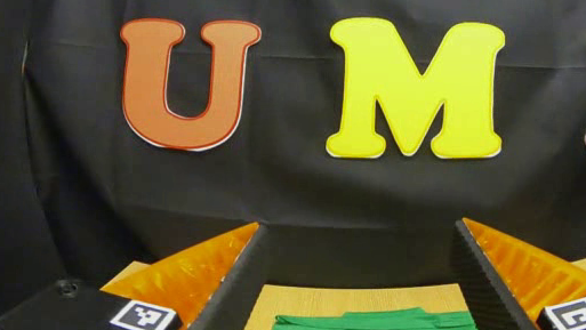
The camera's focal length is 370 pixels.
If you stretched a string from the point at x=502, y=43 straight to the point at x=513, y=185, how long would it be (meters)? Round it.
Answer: 0.32
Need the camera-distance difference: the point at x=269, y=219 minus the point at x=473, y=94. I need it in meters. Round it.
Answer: 0.11
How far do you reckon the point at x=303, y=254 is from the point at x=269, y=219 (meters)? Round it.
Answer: 0.10
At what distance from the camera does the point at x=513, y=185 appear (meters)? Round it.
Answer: 0.64
